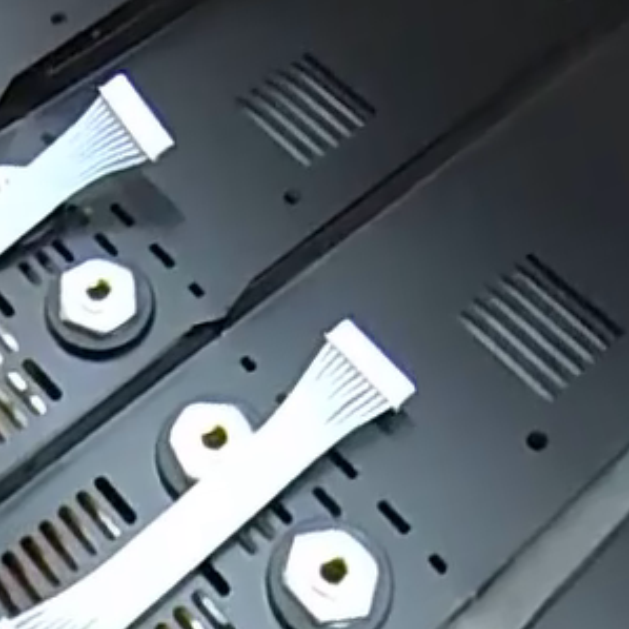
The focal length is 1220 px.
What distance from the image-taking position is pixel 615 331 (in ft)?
1.156

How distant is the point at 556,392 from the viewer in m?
0.343

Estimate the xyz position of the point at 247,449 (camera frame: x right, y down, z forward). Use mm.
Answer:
(-18, 34, 320)

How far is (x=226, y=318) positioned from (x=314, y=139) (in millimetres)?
70

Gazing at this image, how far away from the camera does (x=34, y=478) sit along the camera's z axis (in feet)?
1.049

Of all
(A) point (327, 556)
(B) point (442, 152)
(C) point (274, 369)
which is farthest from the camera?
(B) point (442, 152)

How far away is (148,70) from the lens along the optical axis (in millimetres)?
390

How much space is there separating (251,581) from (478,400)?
0.080 metres

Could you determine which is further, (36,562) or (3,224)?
(3,224)

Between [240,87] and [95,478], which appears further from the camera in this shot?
[240,87]

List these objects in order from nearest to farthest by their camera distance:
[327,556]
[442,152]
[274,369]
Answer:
[327,556], [274,369], [442,152]

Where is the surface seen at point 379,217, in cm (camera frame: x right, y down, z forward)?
(1.9, -2.9, 36.5)

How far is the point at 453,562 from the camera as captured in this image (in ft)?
1.049

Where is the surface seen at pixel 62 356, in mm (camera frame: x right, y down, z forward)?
(-70, 12, 338)

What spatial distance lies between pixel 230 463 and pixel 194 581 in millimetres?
30

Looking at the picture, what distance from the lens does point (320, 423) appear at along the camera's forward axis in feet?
1.061

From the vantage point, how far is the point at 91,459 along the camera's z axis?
0.324 metres

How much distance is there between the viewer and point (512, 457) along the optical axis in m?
0.335

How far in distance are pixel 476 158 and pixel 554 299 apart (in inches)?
1.99

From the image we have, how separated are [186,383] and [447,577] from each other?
8.3 cm

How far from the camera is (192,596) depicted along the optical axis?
1.027 ft

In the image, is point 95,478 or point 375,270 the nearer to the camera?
point 95,478

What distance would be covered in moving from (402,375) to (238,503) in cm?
5.4
